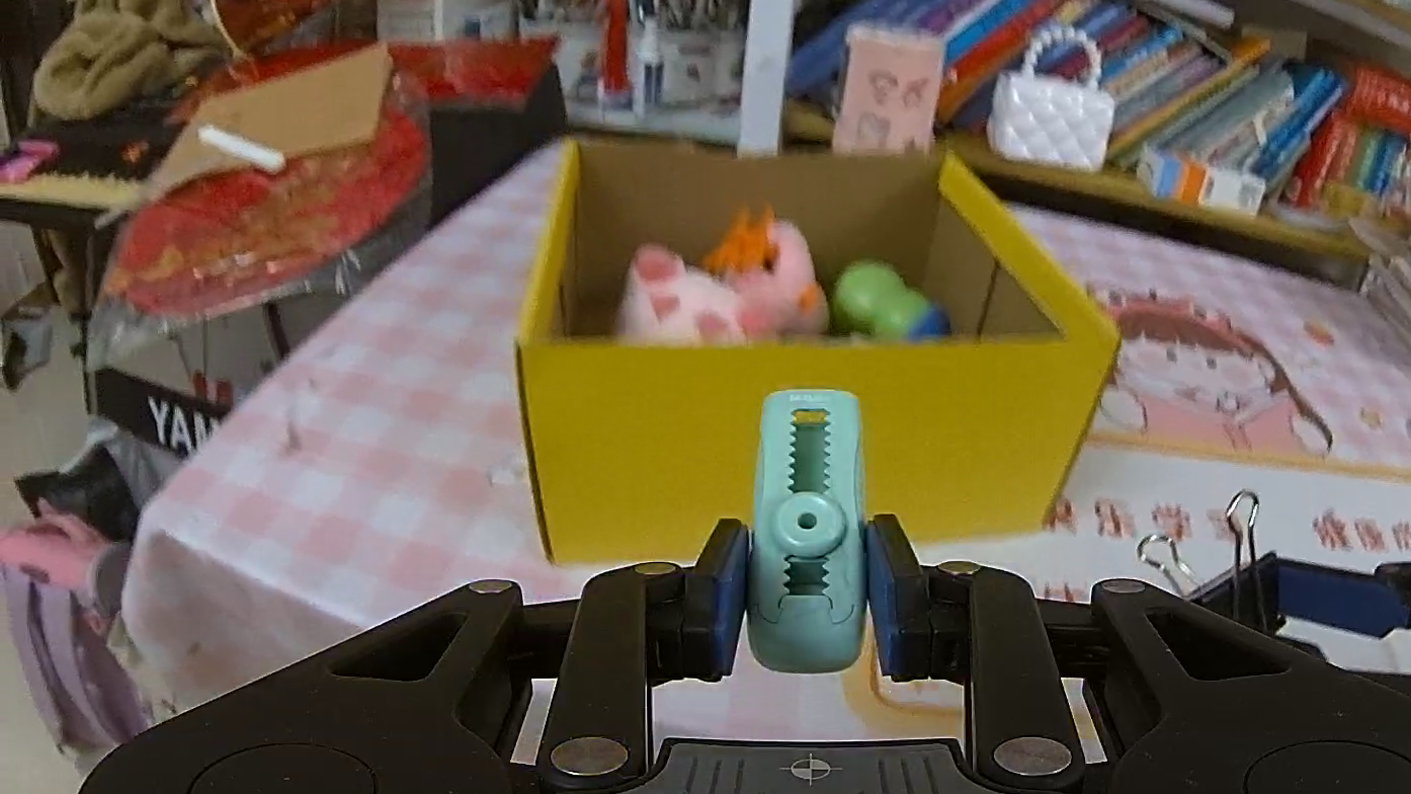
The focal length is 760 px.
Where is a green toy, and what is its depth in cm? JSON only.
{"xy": [874, 305], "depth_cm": 45.6}
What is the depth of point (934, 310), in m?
0.450
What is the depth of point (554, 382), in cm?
25.2
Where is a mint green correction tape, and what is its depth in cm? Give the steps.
Position in the image: (807, 556)
Endpoints: (752, 532), (863, 532)
Span in pixels = 863 − 752 = 111 px
Actual span ≈ 2.0 cm
Depth = focal length × actual span / span in pixels = 760 × 2.0 / 111 = 13.7 cm
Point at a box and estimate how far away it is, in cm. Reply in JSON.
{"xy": [644, 442], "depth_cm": 27.5}
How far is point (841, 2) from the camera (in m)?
0.732
